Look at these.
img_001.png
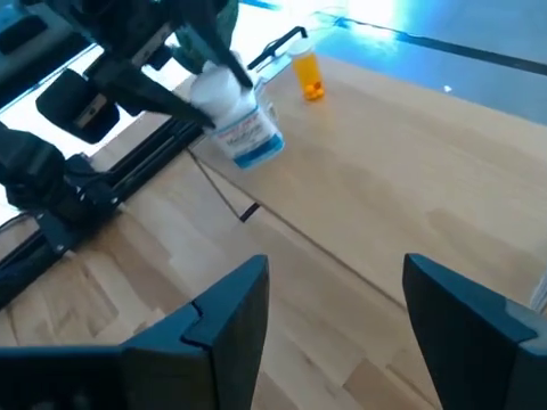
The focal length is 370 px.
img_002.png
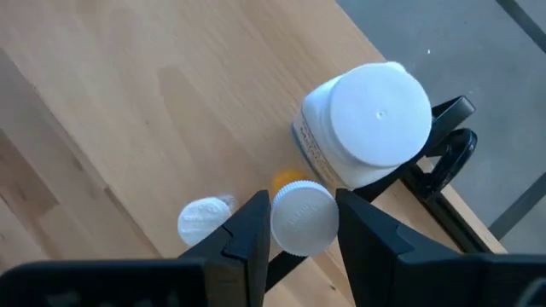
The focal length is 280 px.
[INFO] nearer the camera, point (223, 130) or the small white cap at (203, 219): small white cap at (203, 219)
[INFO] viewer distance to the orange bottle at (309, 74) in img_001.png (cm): 39
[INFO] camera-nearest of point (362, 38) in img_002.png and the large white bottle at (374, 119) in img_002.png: large white bottle at (374, 119) in img_002.png
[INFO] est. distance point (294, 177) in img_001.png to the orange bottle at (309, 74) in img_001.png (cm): 12
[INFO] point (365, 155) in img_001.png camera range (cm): 34
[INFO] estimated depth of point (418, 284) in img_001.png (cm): 9
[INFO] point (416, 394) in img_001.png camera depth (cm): 34
